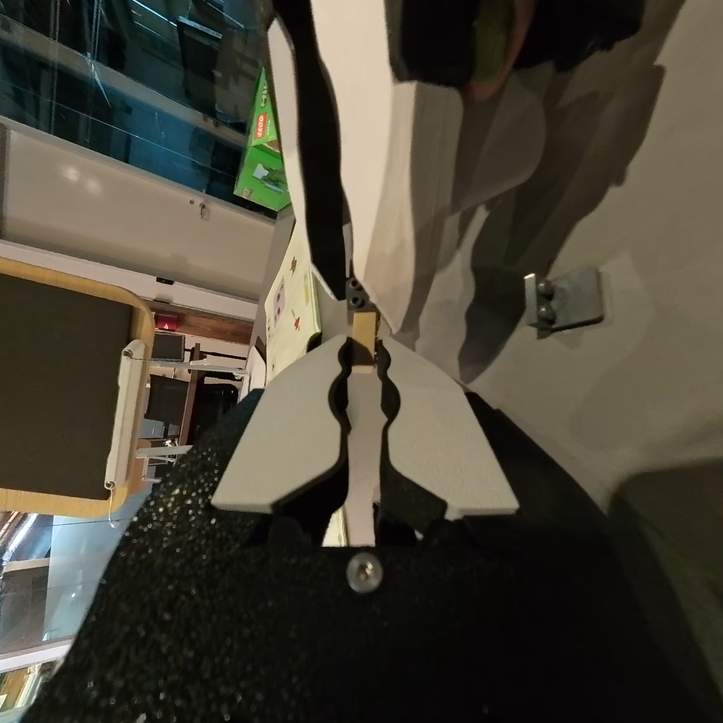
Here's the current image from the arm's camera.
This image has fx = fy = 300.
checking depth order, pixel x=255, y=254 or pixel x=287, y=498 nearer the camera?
Pixel x=287, y=498

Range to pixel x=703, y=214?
Approximately 0.07 m

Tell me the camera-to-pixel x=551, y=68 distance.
Approximately 0.11 m

